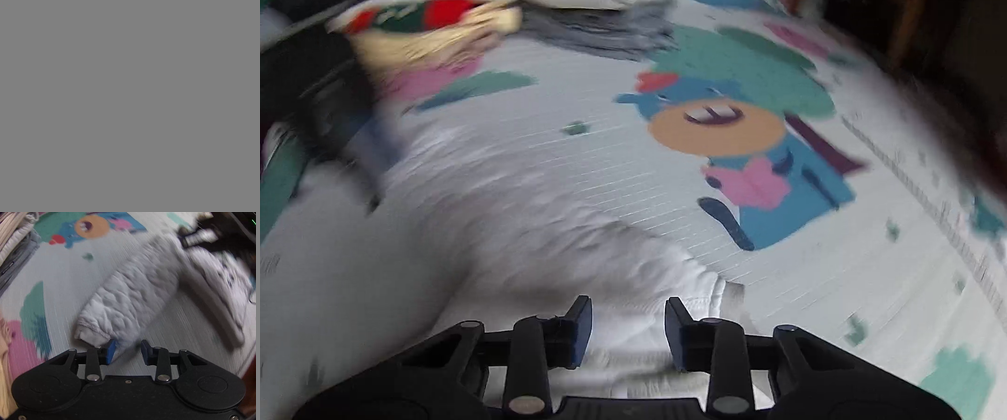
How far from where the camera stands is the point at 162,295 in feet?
0.665

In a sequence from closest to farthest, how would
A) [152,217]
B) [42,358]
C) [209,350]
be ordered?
[42,358]
[209,350]
[152,217]

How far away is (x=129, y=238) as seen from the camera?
0.892 feet

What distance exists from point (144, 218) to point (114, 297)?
38.5 cm

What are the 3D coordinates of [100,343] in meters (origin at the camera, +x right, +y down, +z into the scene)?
(-0.036, 0.037, 0.153)

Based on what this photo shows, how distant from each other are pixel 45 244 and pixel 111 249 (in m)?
0.210

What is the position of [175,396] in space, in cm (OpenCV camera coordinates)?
(2.4, 4.1, 4.7)

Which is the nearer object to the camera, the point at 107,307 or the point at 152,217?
the point at 107,307

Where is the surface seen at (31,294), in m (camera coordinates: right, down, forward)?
(-0.200, -0.042, 0.186)

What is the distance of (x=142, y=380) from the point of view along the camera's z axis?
0.061 meters

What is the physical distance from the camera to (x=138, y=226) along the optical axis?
30.5cm

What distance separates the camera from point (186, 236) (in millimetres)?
224

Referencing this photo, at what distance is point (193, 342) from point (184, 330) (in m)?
0.030

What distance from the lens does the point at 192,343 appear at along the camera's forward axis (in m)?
0.188

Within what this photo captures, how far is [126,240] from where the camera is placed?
26.6 centimetres

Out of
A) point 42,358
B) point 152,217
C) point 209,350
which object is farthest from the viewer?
point 152,217

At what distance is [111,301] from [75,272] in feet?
0.366

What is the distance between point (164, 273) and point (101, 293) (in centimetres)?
12.3

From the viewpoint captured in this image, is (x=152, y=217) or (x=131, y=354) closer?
(x=131, y=354)

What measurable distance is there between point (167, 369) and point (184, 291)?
0.192 meters

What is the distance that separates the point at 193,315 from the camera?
0.677 feet

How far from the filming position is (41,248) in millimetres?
235
